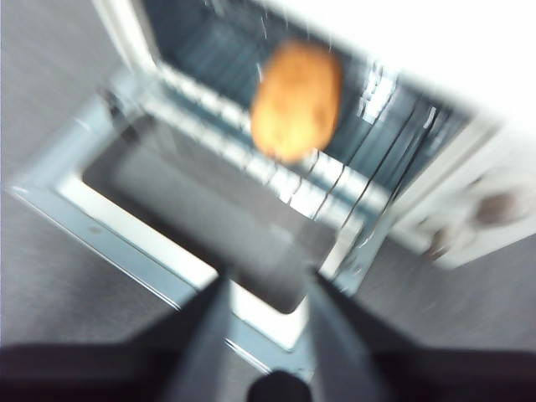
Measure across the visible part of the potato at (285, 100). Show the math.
Real span ≈ 6.5 cm
Edges: (255, 92), (338, 114)
Span in pixels = √((338 - 255)² + (114 - 92)²) = 86 px
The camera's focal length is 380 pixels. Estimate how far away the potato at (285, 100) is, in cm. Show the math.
Depth = focal length · real span / span in pixels = 380 · 6.5 / 86 = 28.7 cm
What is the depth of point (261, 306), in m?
0.295
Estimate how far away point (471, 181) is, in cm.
22.0
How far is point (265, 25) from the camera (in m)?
0.394
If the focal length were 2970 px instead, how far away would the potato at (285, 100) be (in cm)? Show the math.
Depth = focal length · real span / span in pixels = 2970 · 6.5 / 86 = 224.5 cm
